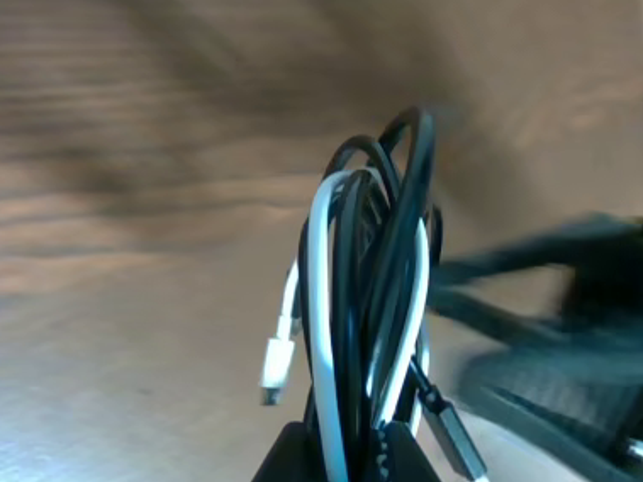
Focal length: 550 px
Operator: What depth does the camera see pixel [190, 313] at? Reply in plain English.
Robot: From the lens, pixel [190, 313] is about 306 mm away.
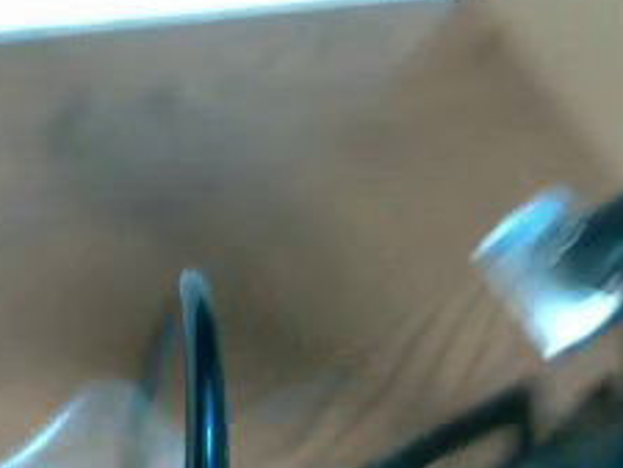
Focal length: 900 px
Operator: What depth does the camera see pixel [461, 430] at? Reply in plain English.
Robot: From the lens, pixel [461, 430] is about 335 mm away.
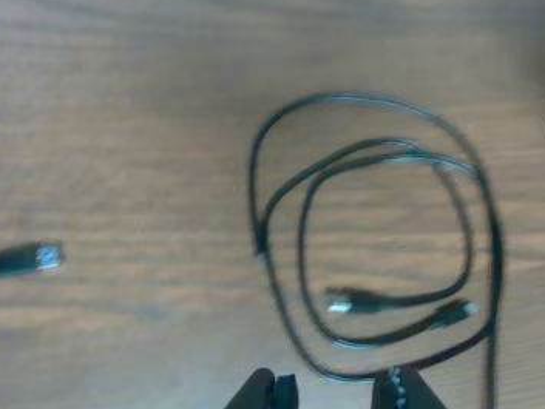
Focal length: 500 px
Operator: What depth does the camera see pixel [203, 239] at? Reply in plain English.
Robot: From the lens, pixel [203, 239] is about 341 mm away.
